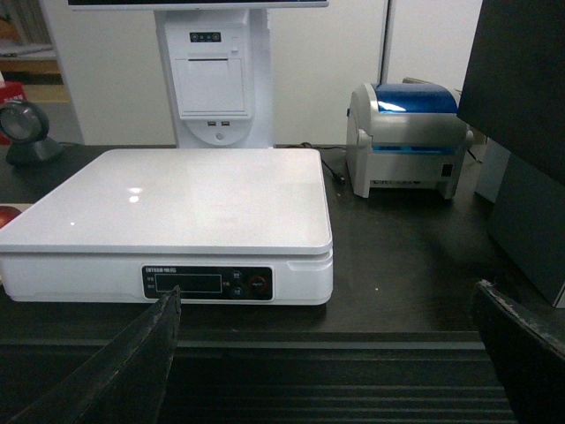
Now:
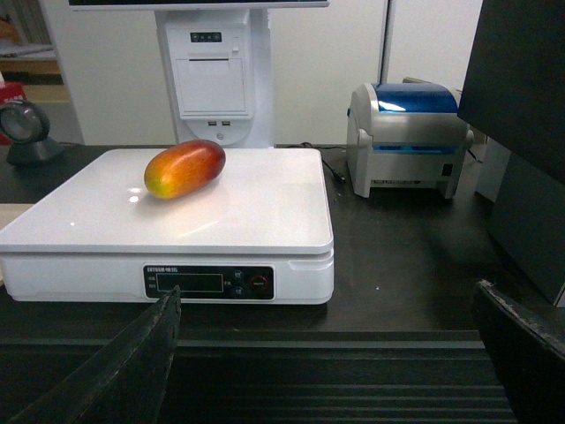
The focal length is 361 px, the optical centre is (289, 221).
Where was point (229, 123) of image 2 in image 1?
[228, 123]
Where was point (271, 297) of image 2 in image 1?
[270, 297]
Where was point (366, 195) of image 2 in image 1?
[366, 196]
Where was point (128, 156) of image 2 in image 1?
[127, 156]
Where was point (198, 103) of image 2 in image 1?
[197, 103]
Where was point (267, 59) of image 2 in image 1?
[267, 59]
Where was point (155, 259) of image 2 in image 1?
[154, 259]
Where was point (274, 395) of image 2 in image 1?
[273, 396]
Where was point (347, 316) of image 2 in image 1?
[346, 317]
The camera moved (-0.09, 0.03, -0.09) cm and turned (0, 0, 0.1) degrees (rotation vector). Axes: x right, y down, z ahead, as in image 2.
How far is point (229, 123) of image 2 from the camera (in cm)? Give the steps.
Same point in image 1: (228, 123)
Lens distortion: small
Without the rotation = (228, 123) rotated by (0, 0, -0.1) degrees = (228, 123)
Parallax in x = 228 − 229 = -1 px, too small to triangulate
Depth by eye ≈ 63.7 cm
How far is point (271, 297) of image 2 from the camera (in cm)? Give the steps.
Same point in image 1: (270, 297)
Lens distortion: small
Without the rotation = (270, 297) rotated by (0, 0, -0.1) degrees = (270, 297)
Parallax in x = 270 − 271 = -1 px, too small to triangulate
Depth by eye ≈ 38.1 cm
